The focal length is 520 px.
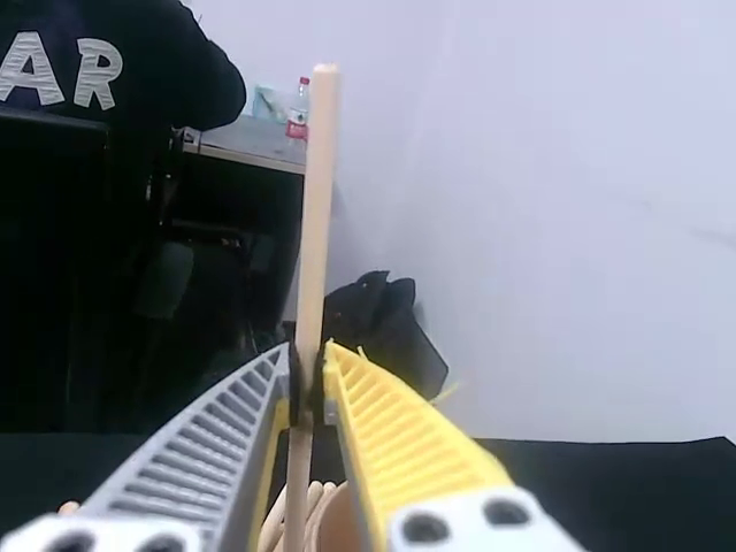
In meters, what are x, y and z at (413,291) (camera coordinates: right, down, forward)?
(0.084, 0.032, 0.937)

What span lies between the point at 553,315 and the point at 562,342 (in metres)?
0.037

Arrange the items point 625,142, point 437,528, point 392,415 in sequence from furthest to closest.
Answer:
point 625,142, point 392,415, point 437,528

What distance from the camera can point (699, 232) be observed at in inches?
20.95

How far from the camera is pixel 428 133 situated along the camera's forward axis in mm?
972

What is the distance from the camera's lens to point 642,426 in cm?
56.4

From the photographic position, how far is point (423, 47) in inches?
37.62

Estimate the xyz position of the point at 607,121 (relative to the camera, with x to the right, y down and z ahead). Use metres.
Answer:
(0.292, -0.184, 0.632)

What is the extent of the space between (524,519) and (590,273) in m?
0.614

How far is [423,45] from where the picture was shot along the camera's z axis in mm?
954

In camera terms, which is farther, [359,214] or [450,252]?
[359,214]

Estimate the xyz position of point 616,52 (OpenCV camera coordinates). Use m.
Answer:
(0.301, -0.267, 0.628)

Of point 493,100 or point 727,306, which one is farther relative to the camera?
point 493,100

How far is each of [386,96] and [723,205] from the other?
65.2cm

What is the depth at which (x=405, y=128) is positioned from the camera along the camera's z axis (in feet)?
3.315

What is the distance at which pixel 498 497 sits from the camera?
79 millimetres

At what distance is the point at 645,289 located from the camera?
0.575 meters

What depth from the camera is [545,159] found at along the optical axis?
0.712 m

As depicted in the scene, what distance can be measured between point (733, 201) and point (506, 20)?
45.3 centimetres

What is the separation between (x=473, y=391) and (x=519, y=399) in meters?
0.096

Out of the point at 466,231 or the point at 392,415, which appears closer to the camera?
the point at 392,415

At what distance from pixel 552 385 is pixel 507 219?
246mm

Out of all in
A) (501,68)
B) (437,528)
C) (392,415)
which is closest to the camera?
(437,528)
